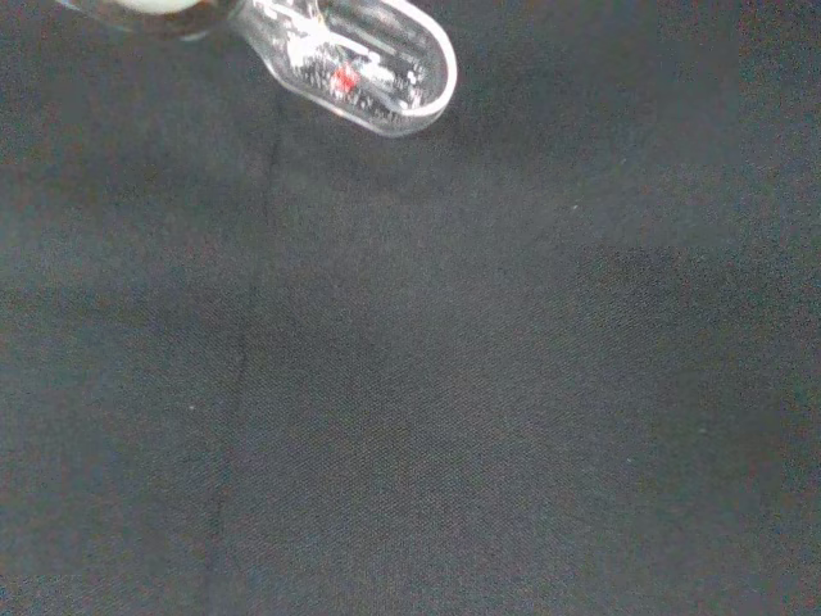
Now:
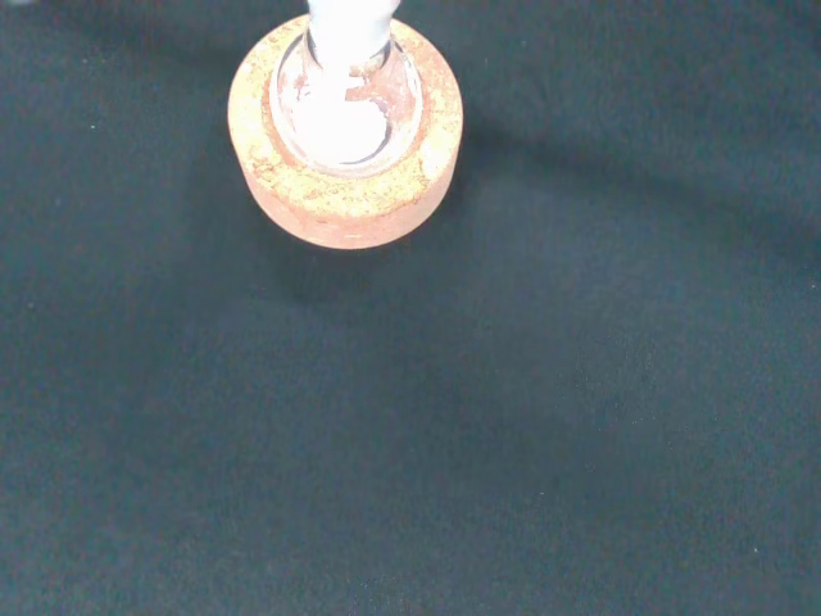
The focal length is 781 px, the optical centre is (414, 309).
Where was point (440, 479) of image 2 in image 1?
out of view
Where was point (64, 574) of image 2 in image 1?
out of view
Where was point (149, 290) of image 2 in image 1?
out of view
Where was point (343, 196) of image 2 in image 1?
out of view
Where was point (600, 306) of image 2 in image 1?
out of view
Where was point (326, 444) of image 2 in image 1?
out of view
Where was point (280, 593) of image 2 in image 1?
out of view
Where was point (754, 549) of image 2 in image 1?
out of view
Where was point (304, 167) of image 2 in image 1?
out of view
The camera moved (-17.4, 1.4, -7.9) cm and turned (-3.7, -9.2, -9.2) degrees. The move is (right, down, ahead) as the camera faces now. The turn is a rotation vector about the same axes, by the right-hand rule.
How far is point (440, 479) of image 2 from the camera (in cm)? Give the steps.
In image 1: out of view, so can't triangulate
Depth by eye ≈ 26.1 cm
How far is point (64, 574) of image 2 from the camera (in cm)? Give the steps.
In image 1: out of view, so can't triangulate
Depth by eye ≈ 24.4 cm
